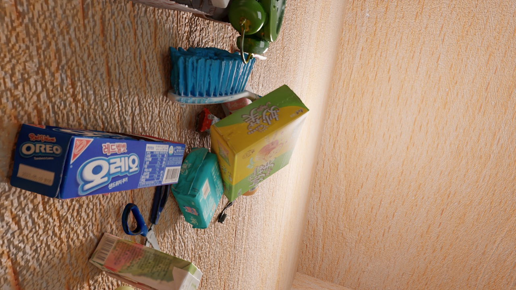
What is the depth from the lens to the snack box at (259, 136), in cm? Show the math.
Opposite edges: (218, 164), (308, 109)
Physical size parallel to the image plane ≈ 19.5 cm
Apparent size = √((308 − 218)² + (164 − 109)²) = 105 px
Focal length ≈ 370 px
Depth = focal length × physical size ÷ apparent size = 370 × 19.5 ÷ 105 = 68.7 cm
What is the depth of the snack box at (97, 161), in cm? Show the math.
Opposite edges: (13, 159), (179, 176)
Physical size parallel to the image plane ≈ 17.8 cm
Apparent size = √((179 − 13)² + (176 − 159)²) = 167 px
Depth = focal length × physical size ÷ apparent size = 370 × 17.8 ÷ 167 = 39.4 cm
